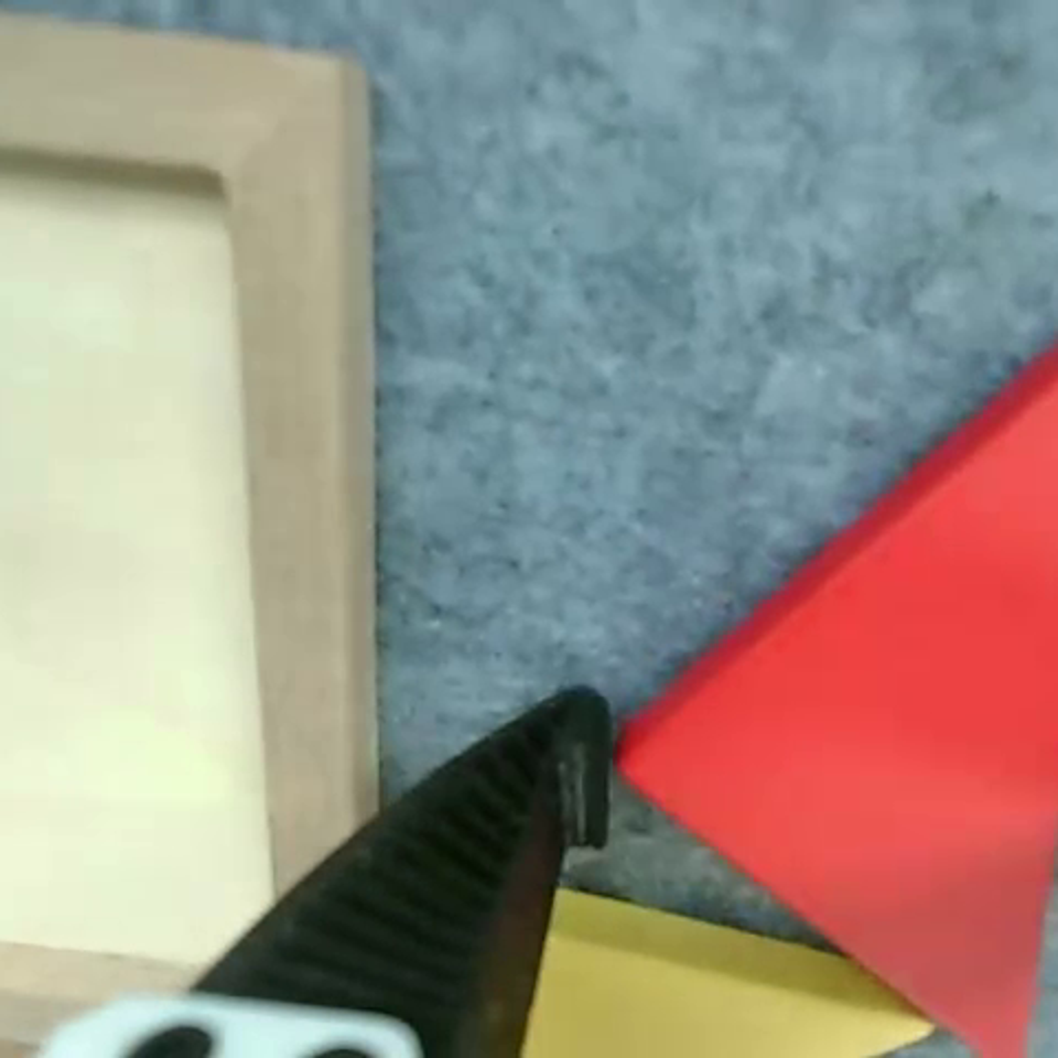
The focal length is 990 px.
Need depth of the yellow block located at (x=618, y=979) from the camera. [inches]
4.8 inches
